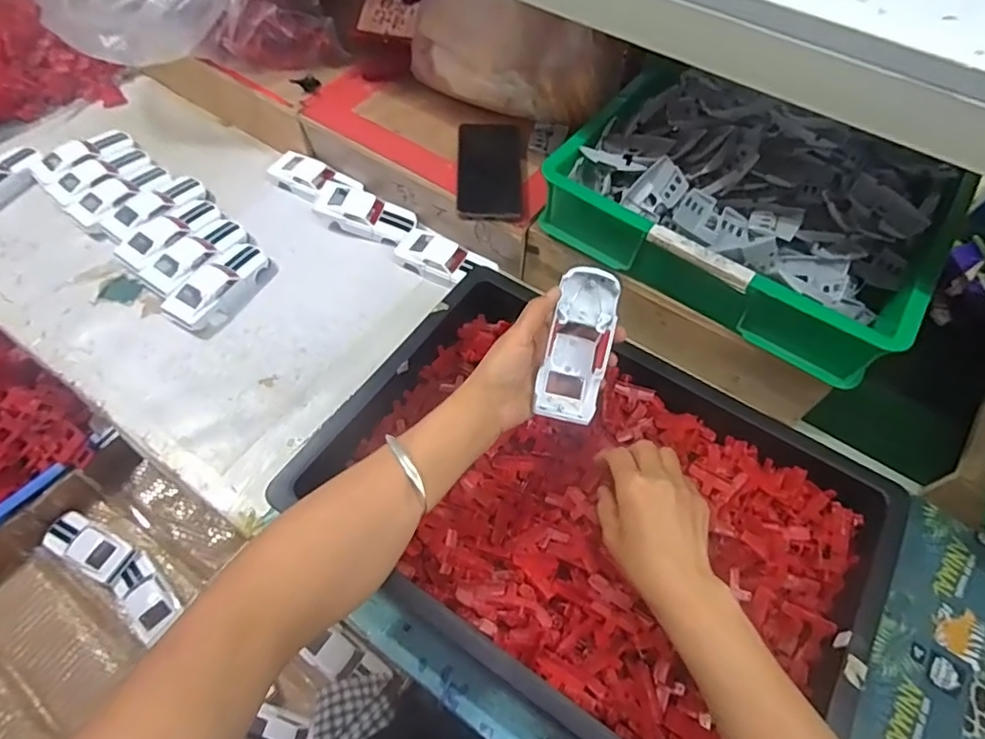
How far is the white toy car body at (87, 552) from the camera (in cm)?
72.9
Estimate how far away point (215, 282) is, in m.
0.653
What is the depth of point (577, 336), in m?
0.471
